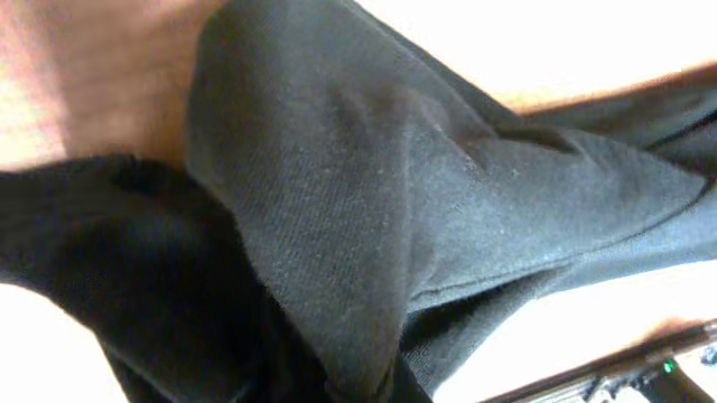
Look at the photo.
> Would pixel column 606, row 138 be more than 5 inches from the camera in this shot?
Yes
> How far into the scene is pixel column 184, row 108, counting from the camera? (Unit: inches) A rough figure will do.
7 inches
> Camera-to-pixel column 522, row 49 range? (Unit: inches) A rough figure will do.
8 inches
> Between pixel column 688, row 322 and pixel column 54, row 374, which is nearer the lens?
Pixel column 54, row 374
